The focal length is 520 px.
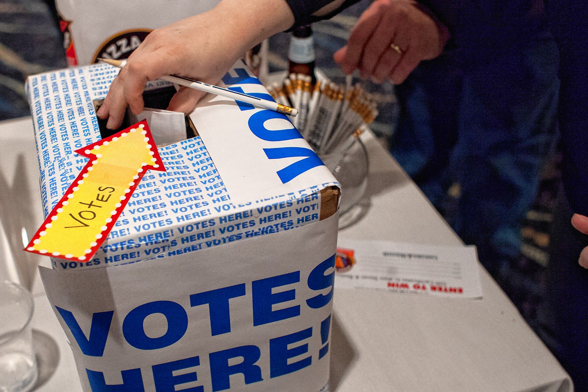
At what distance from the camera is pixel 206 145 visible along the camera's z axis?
1.63 feet

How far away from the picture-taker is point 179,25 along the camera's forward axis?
0.61 metres

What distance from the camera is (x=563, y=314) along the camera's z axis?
0.94 metres

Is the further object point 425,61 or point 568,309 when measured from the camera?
point 425,61

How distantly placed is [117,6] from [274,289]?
0.57m

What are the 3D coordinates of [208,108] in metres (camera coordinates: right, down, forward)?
(-0.09, -0.09, 0.55)

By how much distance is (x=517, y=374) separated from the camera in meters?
0.66

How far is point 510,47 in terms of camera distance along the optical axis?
3.74 ft

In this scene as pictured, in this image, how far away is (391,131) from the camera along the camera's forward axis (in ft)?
7.05

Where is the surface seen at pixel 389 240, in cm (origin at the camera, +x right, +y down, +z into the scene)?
(15, 7, 85)

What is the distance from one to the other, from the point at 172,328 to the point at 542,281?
1.45 meters

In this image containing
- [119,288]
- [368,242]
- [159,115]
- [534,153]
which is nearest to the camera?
[119,288]

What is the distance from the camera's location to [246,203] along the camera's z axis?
1.38 feet

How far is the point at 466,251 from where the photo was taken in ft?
2.73

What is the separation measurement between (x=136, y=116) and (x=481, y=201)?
115 cm

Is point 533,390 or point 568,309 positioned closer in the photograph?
point 533,390

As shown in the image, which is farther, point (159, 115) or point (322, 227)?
point (159, 115)

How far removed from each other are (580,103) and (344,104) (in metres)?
0.32

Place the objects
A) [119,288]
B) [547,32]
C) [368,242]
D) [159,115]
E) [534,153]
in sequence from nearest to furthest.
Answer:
[119,288], [159,115], [368,242], [547,32], [534,153]

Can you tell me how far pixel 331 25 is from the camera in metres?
2.84

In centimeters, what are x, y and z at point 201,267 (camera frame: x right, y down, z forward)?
(-8, 6, 43)

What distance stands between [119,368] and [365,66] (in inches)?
30.4

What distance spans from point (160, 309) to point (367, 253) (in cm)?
45
